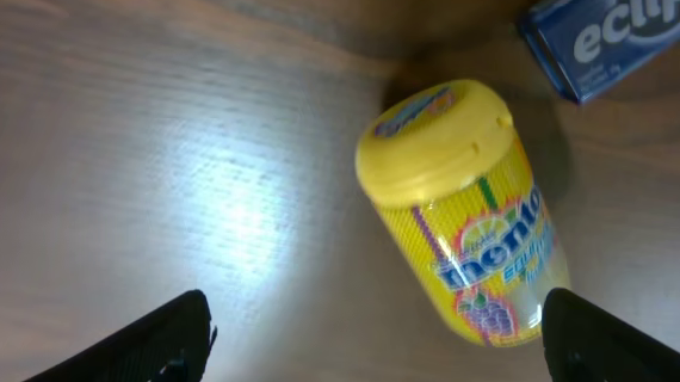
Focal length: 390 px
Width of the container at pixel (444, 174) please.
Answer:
0.052 m
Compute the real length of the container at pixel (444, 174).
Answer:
0.102 m
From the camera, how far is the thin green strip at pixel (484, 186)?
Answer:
0.122 m
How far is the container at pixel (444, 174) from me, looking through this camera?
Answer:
0.121 m
